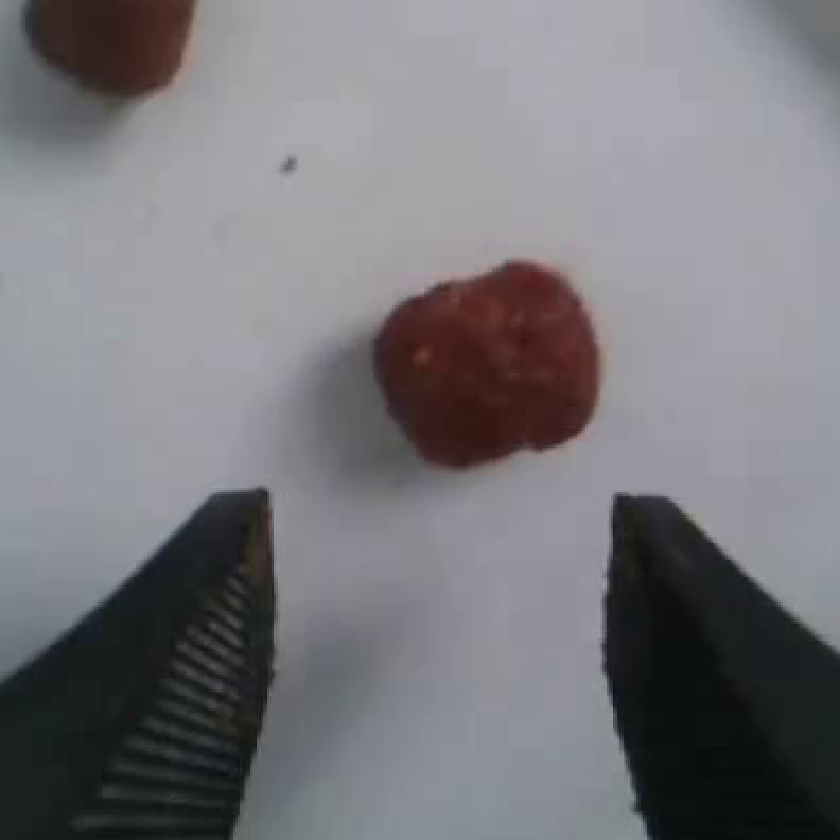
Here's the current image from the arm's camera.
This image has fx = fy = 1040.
left-right and up-down from the tool axis to the white tray at (56,323):
left: 56 mm, up: 15 mm
the white tray at (56,323) distance from viewpoint:
149 mm
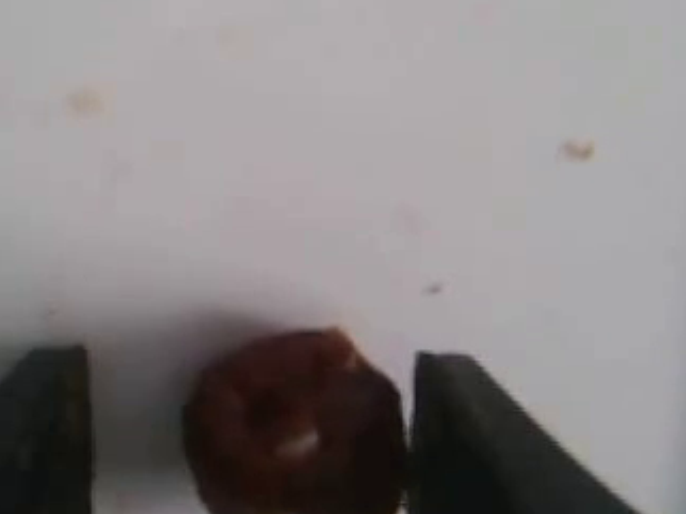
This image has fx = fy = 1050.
left-right and up-down from the tool axis to the white tray at (5,24):
left: 28 mm, up: 45 mm
the white tray at (5,24) distance from viewpoint:
111 mm
